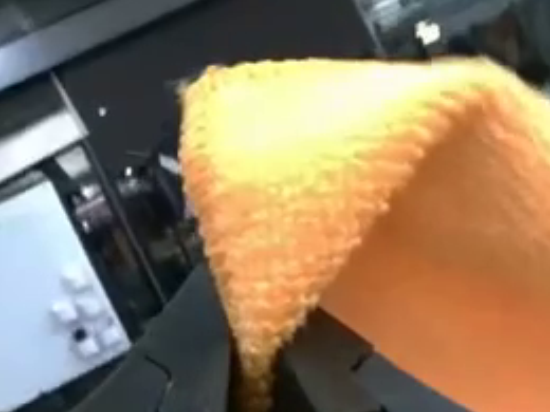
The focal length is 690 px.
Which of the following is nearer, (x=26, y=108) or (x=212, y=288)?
(x=212, y=288)

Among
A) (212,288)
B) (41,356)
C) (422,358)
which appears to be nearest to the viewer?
(212,288)

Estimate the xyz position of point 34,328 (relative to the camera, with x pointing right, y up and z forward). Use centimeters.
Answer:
(-100.0, -51.2, 276.3)

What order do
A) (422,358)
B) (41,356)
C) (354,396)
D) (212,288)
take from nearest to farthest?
(354,396) → (212,288) → (422,358) → (41,356)

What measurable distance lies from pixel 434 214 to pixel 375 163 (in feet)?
0.075

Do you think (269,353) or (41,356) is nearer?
(269,353)

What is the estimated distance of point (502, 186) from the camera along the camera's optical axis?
0.357 ft

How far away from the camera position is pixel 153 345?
7.5cm

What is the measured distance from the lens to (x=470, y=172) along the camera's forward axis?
0.354 feet

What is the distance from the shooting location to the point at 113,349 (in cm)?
280.7

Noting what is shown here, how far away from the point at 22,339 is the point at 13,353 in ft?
0.227

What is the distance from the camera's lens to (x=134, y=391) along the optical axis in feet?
0.213

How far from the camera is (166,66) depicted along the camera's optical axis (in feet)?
9.917

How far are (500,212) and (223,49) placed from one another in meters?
3.062

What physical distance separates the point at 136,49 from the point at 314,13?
0.828m

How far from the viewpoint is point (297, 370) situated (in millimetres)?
73

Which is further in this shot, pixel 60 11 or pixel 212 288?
pixel 60 11

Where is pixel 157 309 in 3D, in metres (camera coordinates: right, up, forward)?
(-0.513, -0.446, 2.946)

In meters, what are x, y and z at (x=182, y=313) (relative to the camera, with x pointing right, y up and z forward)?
(-0.011, -0.013, 0.084)

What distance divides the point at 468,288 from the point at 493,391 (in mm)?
17

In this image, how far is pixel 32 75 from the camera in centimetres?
287.4

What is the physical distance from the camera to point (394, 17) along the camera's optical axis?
325.9cm

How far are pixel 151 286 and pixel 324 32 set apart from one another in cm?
138.5
